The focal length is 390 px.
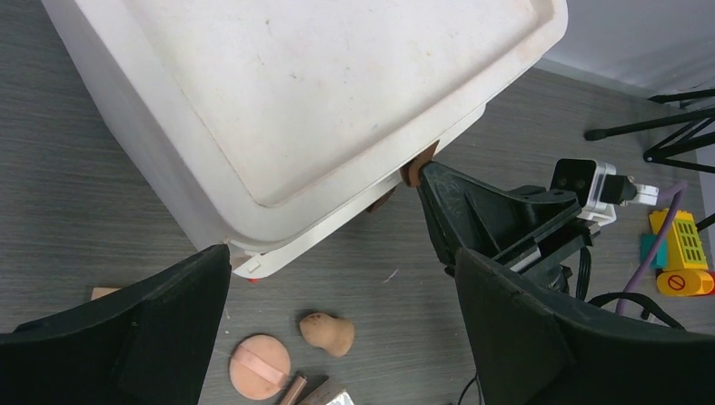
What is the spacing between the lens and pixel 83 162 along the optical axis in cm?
35.4

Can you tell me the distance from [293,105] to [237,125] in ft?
0.096

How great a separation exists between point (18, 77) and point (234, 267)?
11.53 inches

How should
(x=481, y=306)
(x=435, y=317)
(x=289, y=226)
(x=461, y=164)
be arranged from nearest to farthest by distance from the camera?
1. (x=481, y=306)
2. (x=289, y=226)
3. (x=435, y=317)
4. (x=461, y=164)

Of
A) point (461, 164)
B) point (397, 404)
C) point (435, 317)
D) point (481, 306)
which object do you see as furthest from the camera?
point (461, 164)

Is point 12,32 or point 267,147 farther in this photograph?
point 12,32

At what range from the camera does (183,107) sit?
149 millimetres

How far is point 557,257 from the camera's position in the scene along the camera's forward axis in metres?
0.273

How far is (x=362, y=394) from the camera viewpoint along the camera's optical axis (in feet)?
1.391

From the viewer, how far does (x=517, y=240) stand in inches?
10.97

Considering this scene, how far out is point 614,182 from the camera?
30.7cm

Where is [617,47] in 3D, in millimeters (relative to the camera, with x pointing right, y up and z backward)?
(410, 244, -626)

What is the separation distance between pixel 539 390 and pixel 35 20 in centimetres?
48.5

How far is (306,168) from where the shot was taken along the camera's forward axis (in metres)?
0.185

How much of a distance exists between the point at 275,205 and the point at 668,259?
0.720 metres

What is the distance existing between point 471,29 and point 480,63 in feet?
0.072

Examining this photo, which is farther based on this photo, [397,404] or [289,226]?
[397,404]

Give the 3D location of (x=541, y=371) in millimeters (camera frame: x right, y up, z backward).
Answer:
(39, -36, -84)

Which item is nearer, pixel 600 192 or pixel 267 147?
pixel 267 147

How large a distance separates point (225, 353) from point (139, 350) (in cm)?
32.4

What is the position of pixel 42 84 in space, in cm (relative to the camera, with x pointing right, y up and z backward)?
(-29.0, 10.8, -35.1)

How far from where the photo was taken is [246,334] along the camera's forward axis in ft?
1.268

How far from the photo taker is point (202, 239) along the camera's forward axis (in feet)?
0.947
